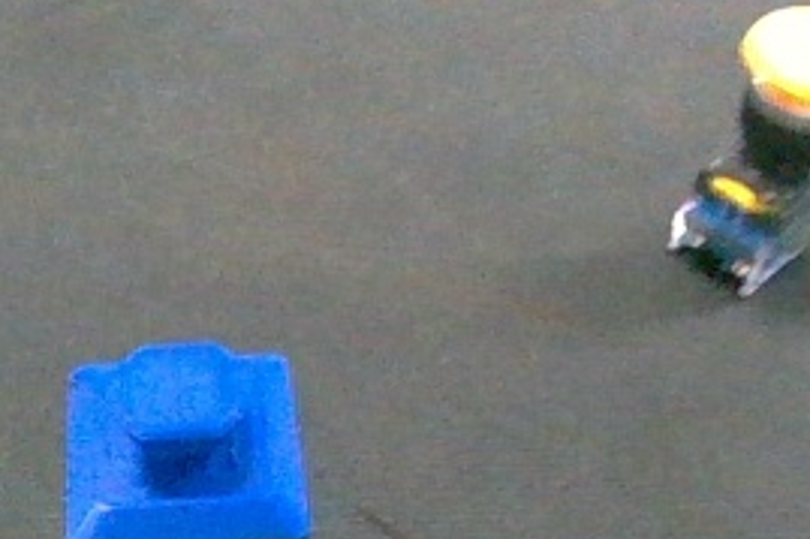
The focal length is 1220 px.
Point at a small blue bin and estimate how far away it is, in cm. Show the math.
Location: (188, 510)
Edges: (67, 525), (308, 525)
Span in pixels = 308 - 67 = 241 px
True span ≈ 4.4 cm
Depth = focal length × true span / span in pixels = 1220 × 4.4 / 241 = 22.3 cm
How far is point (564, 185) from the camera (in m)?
0.405
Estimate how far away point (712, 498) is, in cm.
31.9
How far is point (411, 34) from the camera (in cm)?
46.7
